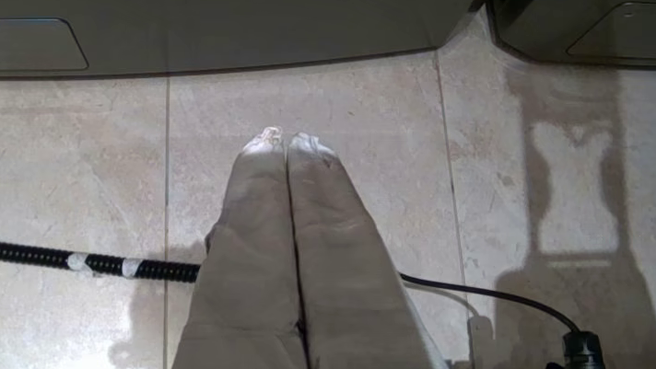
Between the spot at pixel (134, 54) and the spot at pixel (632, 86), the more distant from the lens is the spot at pixel (632, 86).
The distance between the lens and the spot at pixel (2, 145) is 0.651 meters.
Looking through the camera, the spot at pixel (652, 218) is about 0.751 meters away.
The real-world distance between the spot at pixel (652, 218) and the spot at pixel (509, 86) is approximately 0.218 meters.
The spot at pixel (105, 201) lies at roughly 0.657 meters from the camera.
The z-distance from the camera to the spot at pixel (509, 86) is 0.773 meters.
